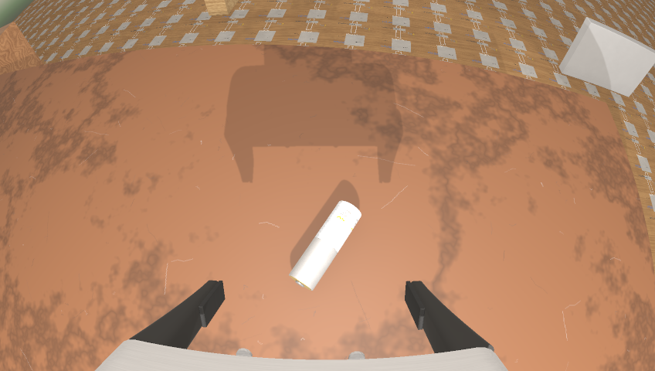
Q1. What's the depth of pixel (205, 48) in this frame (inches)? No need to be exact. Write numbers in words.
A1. fifteen inches

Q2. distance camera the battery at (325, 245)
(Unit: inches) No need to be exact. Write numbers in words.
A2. nine inches

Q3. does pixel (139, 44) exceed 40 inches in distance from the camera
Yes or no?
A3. yes

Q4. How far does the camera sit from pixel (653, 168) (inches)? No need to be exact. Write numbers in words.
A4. thirty-nine inches

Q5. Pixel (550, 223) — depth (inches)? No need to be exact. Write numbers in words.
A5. ten inches

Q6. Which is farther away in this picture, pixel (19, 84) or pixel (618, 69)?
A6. pixel (618, 69)

